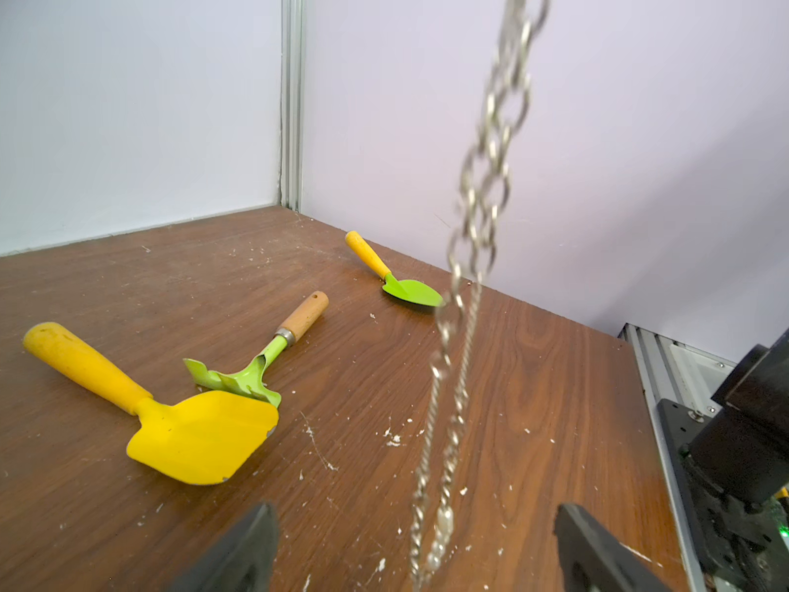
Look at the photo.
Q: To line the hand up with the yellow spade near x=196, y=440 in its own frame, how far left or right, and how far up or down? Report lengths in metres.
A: Aligning the claw with the yellow spade near x=196, y=440 in the gripper's own frame takes 0.149 metres left and 0.086 metres down.
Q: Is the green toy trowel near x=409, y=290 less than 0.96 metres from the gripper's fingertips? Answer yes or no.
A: Yes.
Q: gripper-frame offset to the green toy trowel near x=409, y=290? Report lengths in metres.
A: Go 0.003 metres left, 0.098 metres down and 0.383 metres forward.
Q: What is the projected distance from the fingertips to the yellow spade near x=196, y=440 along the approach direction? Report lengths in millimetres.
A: About 107 millimetres.
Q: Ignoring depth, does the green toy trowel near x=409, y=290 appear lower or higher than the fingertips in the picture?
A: In the picture, the green toy trowel near x=409, y=290 appears higher than the fingertips.
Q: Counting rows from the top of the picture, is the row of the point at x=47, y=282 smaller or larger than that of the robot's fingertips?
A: The row number is smaller for the point at x=47, y=282.
